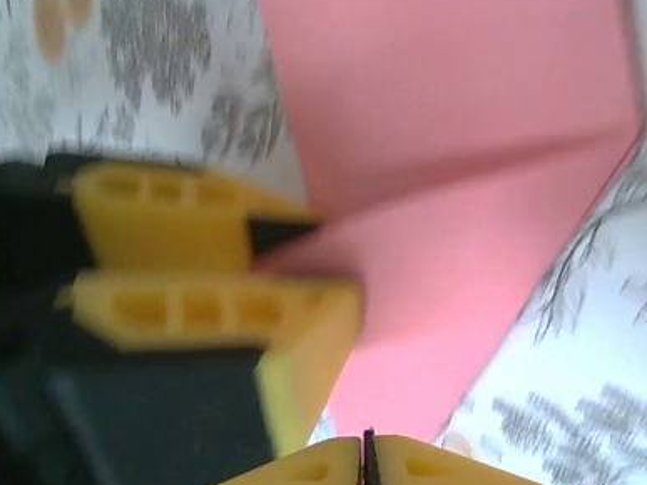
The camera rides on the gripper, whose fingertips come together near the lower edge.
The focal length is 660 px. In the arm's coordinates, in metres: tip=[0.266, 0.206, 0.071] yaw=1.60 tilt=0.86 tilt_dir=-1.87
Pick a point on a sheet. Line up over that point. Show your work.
Sheet: pixel (455, 82)
Spot straight below the gripper: (584, 348)
Gap right in the image ≈ -0.032 m
Gap up in the image ≈ 0.054 m
Image right, in the arm's axes = (cos(yaw), sin(yaw)) = (cos(1.60), sin(1.60)) = (-0.029, 1.000)
Image up, in the arm's axes = (-sin(yaw), cos(yaw)) = (-1.000, -0.029)
Move = gap right × image right + gap up × image up = -0.032 × (-0.029, 1.000) + 0.054 × (-1.000, -0.029) = (-0.053, -0.034) m
Target = tip + move = (0.266, 0.206) + (-0.053, -0.034) = (0.213, 0.172) m
Distance to move = √((-0.053)² + (-0.034)²) = 0.063 m
Lined up before the move (within 0.02 m)? 0.063 ≥ 0.02, so no
